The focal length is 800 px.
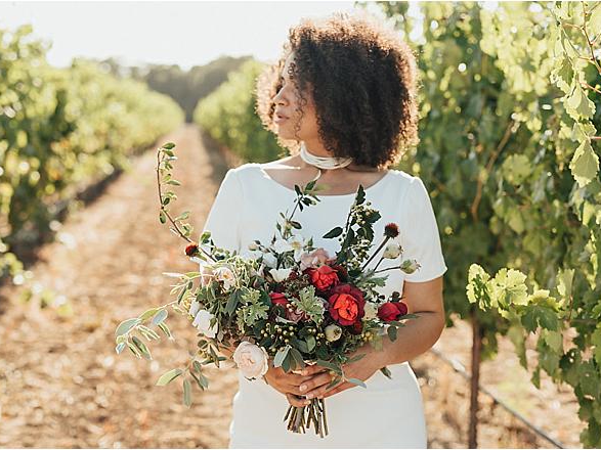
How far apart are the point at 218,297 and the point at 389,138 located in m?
0.72

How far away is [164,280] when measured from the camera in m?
7.18

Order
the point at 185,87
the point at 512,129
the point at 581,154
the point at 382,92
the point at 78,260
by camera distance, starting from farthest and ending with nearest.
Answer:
the point at 185,87, the point at 78,260, the point at 512,129, the point at 382,92, the point at 581,154

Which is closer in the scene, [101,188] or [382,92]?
[382,92]

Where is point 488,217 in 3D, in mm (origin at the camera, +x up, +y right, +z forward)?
(34, 841, 3556)

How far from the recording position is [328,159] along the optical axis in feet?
6.85

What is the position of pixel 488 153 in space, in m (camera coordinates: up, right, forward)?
(0.29, 0.77, 3.26)

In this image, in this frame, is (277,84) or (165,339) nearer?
(277,84)

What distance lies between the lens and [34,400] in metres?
4.40

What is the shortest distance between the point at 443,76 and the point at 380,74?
4.91ft

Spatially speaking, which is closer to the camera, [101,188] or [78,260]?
[78,260]

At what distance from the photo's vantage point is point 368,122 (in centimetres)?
208

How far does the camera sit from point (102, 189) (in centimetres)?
1380

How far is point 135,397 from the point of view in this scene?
15.0ft

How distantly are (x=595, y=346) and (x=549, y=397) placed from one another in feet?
8.26

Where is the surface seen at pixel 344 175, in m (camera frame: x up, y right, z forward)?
(0.13, 0.11, 2.08)

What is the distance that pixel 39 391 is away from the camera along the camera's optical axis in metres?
4.53

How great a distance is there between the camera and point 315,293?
167 centimetres

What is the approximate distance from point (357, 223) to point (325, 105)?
16.1 inches

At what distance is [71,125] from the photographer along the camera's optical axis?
9175 mm

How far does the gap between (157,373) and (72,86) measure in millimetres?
5927

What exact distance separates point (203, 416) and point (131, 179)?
479 inches

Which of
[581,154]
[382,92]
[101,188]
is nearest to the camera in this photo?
[581,154]
